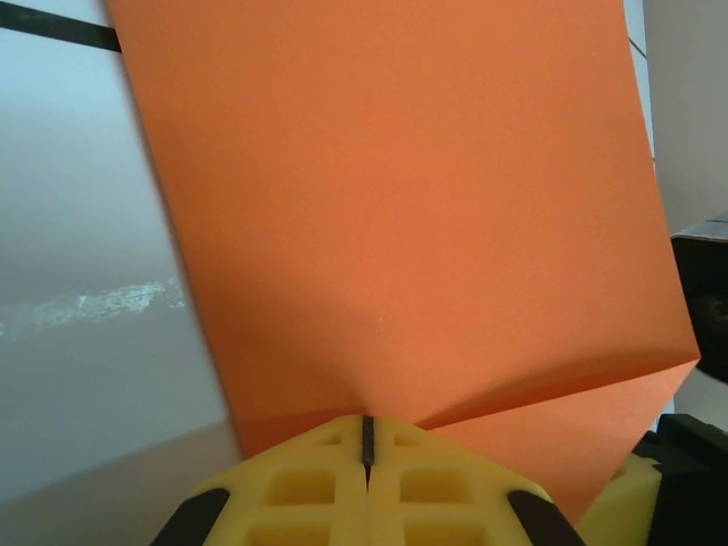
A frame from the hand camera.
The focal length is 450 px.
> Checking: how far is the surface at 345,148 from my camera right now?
about 8.8 cm
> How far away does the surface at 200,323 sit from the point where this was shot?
about 8.8 cm
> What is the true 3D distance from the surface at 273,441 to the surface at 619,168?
about 9.4 cm
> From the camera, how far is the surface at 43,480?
about 6.8 cm
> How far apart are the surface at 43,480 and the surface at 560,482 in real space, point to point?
about 10.1 cm
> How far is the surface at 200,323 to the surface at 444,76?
about 6.9 cm
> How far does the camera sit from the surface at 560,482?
about 10.2 cm
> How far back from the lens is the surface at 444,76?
about 9.0 cm
